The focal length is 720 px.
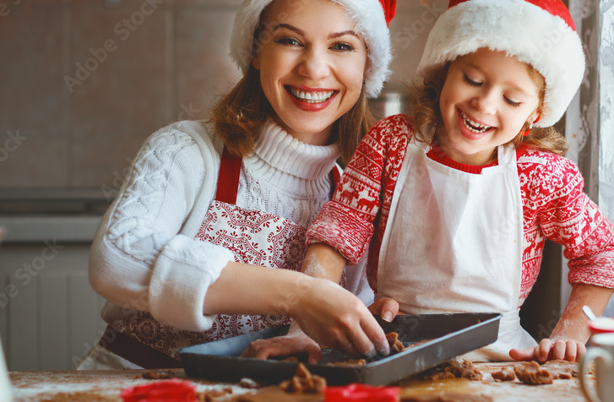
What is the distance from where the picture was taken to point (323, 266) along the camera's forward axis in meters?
1.19

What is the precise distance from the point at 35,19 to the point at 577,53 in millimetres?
2143

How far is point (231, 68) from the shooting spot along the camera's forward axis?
280 cm

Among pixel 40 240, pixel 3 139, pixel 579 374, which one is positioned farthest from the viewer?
pixel 3 139

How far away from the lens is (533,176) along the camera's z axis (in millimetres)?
1210

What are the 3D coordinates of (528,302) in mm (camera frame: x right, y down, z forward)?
(616, 283, 1996)

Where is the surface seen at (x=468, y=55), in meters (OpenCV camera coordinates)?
(0.27, -0.25, 1.20)

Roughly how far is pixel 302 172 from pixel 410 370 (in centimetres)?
59

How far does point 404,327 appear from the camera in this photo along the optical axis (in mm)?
1075

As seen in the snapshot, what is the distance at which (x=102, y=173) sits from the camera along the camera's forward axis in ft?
9.19

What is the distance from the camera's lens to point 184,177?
1288 millimetres

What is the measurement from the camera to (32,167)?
2.77m

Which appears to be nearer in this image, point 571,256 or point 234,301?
point 234,301

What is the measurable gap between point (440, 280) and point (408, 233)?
99mm

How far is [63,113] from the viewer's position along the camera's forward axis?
2.76 meters

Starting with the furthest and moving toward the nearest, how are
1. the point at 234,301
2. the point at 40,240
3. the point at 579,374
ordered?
the point at 40,240, the point at 234,301, the point at 579,374

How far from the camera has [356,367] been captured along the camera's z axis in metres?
0.82

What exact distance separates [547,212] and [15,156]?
2151 millimetres

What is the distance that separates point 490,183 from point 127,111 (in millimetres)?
1881

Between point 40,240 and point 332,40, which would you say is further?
point 40,240

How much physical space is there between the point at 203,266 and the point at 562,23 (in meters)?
0.72

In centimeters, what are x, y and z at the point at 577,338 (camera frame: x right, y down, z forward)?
(43, 22, 115)

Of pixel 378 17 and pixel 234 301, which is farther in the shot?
pixel 378 17
